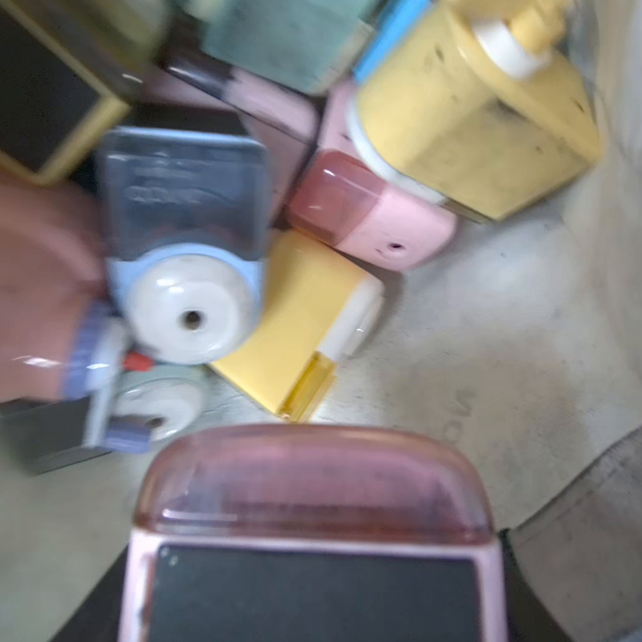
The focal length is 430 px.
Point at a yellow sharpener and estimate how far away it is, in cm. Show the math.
Location: (320, 294)
Opposite edges: (251, 397), (341, 254)
Span in pixels = √((341 − 251)² + (397 − 254)²) = 169 px
True span ≈ 7.7 cm
Depth = focal length × true span ÷ span in pixels = 430 × 7.7 ÷ 169 = 19.6 cm
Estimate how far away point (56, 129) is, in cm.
13.5
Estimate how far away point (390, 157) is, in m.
0.170
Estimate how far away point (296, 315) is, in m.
0.200
